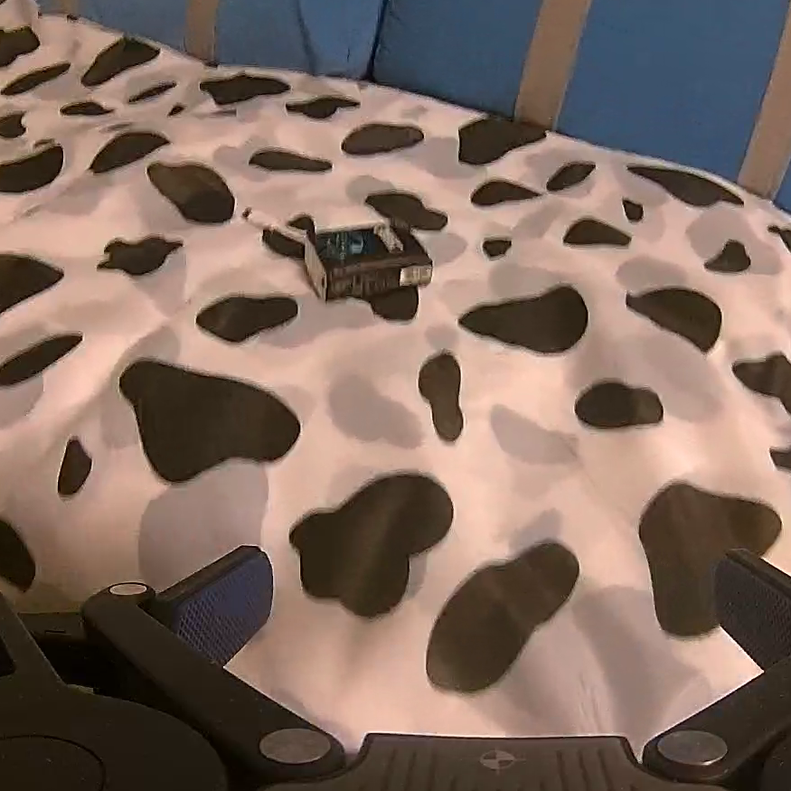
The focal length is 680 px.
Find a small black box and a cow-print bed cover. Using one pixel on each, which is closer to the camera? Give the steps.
Small black box: at (347, 261), depth ≈ 40.6 cm
Cow-print bed cover: at (493, 478), depth ≈ 32.9 cm
Comparison: 32.9 < 40.6
Closer to the camera: cow-print bed cover
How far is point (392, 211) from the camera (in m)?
0.500
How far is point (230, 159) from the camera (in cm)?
49.7
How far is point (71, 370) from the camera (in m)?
0.321
